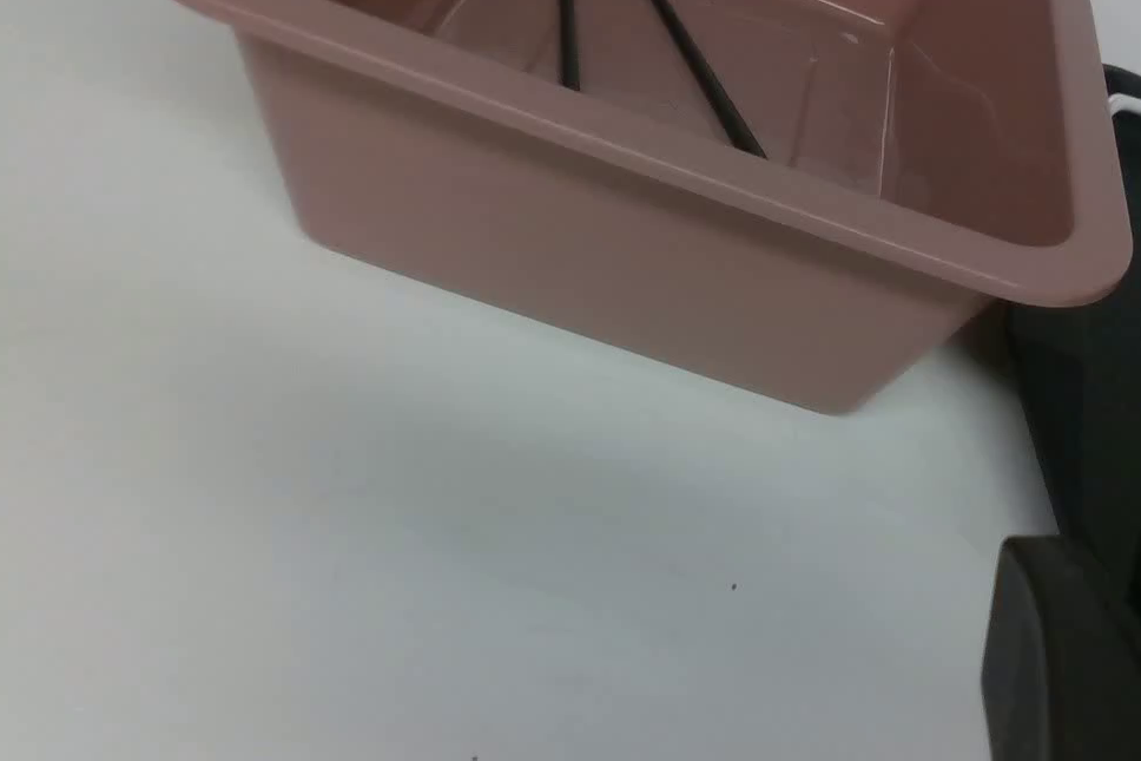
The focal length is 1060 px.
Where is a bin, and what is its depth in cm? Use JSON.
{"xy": [784, 269], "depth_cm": 24.4}
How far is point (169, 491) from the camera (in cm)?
22.9
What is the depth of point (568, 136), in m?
0.211
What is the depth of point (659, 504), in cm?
26.3
